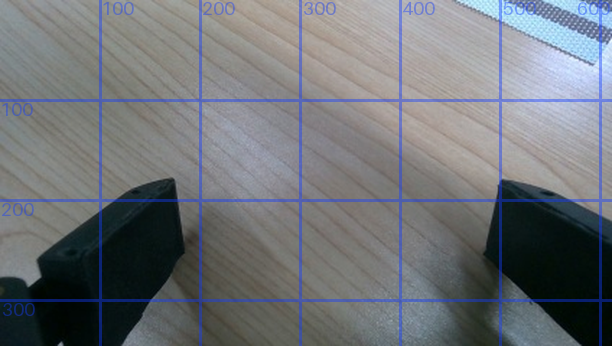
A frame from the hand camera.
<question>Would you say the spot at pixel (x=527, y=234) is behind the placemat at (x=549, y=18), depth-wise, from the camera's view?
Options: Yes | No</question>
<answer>No</answer>
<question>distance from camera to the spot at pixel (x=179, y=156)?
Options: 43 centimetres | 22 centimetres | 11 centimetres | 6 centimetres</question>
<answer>11 centimetres</answer>
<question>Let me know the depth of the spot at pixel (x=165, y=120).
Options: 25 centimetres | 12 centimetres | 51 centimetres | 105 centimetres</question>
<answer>12 centimetres</answer>
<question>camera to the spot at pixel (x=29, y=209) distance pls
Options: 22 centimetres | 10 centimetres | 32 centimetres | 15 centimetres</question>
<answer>10 centimetres</answer>
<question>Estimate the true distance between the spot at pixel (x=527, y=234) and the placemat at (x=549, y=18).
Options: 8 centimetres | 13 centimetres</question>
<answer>13 centimetres</answer>
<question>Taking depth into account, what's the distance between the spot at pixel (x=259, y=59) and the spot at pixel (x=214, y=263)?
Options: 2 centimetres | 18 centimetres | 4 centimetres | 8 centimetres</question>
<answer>8 centimetres</answer>
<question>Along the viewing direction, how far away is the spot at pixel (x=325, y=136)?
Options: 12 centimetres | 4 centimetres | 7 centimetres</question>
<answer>12 centimetres</answer>
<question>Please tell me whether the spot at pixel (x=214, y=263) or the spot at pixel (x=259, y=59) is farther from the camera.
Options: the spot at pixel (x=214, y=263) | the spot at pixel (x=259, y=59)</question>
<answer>the spot at pixel (x=259, y=59)</answer>
